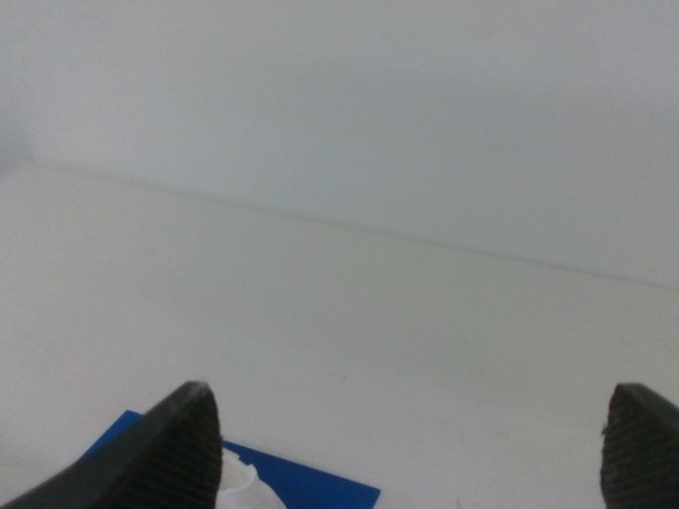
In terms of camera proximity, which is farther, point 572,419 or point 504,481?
point 572,419

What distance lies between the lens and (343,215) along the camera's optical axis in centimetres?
68.0

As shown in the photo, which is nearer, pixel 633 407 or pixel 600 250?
pixel 633 407

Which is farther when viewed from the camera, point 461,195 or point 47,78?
point 47,78

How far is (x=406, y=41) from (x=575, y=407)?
0.334m

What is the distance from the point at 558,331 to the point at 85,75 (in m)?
0.569

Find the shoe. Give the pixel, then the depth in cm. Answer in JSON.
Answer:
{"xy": [242, 489], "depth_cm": 37.1}

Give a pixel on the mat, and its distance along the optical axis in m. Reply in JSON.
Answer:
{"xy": [303, 489], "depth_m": 0.404}

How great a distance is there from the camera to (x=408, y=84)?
1.897 ft

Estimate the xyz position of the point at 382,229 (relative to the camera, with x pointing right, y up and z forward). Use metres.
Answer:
(0.045, 0.026, 0.667)

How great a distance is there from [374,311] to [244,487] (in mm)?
222

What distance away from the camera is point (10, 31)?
0.742 meters

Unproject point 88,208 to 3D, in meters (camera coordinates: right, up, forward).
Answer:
(-0.281, 0.051, 0.734)

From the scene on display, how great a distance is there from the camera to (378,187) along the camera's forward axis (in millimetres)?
645

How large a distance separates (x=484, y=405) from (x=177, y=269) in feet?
1.059

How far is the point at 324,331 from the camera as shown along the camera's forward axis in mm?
540

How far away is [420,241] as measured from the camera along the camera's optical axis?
65.5 cm

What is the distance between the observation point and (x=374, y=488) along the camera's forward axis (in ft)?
1.321

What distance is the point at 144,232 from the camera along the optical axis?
2.254 ft
